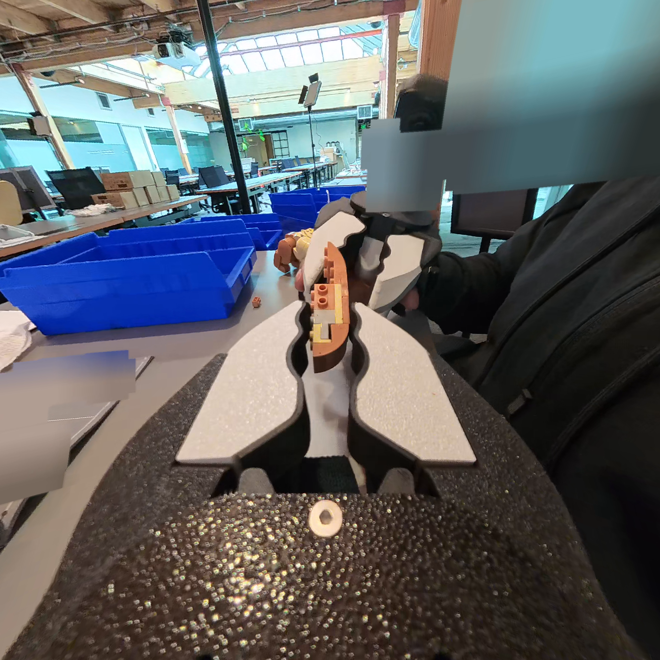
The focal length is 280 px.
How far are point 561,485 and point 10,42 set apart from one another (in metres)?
8.311

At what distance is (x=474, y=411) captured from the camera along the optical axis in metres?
0.074

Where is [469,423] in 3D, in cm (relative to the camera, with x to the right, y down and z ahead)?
(3.5, 2.4, 7.1)

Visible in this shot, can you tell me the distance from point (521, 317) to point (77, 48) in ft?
25.207

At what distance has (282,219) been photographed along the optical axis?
954 millimetres

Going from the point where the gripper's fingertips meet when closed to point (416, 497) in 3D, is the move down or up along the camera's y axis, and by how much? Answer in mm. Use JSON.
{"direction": "down", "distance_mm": 43}

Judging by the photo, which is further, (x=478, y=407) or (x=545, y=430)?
(x=545, y=430)

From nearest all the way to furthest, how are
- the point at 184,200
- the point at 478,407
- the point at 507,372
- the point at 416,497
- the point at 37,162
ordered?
the point at 416,497 < the point at 478,407 < the point at 507,372 < the point at 184,200 < the point at 37,162

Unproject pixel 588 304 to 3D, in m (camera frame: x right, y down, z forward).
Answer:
(0.162, -0.016, 0.174)

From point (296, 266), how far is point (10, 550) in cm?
47.2

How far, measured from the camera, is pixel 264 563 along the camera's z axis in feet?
0.143

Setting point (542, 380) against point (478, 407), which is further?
point (542, 380)

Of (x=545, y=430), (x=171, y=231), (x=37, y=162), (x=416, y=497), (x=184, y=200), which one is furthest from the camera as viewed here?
(x=37, y=162)

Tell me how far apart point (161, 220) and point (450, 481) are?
120.87 inches

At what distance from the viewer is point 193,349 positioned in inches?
13.52

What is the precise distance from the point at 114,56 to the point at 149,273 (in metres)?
7.075

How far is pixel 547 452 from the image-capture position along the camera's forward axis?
0.166 metres

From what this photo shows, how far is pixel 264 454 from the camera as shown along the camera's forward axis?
0.214 ft

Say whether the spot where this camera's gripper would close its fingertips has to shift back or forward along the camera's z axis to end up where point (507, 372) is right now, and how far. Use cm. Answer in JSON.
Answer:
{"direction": "forward", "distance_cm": 7.4}

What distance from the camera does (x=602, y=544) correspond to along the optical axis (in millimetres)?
134

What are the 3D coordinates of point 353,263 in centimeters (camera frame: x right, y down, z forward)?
(2.0, -5.8, 24.3)

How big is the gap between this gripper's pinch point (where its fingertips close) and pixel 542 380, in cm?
15.3

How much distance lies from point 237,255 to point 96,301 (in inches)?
9.39

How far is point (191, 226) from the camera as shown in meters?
0.513

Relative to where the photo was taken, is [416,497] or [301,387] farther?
[301,387]

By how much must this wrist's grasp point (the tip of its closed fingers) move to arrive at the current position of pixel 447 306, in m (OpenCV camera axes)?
(0.150, -0.019, 0.208)

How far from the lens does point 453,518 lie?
0.161ft
